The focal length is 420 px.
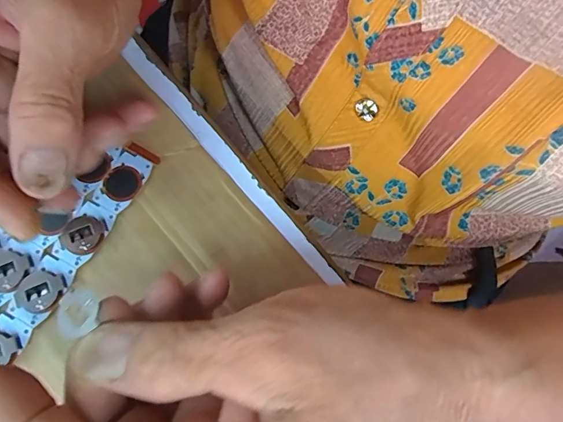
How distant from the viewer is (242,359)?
0.368ft

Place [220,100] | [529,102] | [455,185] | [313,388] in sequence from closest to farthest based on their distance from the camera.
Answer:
[313,388] → [529,102] → [455,185] → [220,100]

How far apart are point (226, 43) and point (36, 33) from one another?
142mm

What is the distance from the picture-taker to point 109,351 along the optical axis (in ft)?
0.42

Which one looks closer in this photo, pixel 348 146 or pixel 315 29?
pixel 315 29

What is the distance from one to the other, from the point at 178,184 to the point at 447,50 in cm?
14.0

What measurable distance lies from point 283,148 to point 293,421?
188 millimetres

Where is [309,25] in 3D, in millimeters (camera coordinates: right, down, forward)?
(14, -96, 214)

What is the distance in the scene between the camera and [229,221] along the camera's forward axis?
20.6cm

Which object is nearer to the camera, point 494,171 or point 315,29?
point 494,171

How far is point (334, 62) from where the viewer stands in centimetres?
22.5

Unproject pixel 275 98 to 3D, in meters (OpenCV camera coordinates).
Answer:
(-0.004, -0.069, 0.253)

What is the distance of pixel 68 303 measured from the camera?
5.63 inches

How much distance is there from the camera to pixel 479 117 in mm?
185

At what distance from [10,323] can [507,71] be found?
23.9 cm

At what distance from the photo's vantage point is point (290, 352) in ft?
0.36

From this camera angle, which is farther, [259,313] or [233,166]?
[233,166]

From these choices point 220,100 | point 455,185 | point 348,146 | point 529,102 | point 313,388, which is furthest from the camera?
point 220,100

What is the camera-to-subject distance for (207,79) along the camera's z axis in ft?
1.09

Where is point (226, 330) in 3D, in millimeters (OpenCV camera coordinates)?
(-15, 33, 117)

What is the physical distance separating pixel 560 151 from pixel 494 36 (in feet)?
0.18

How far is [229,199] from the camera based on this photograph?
0.21 metres

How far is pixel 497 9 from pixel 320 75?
90mm
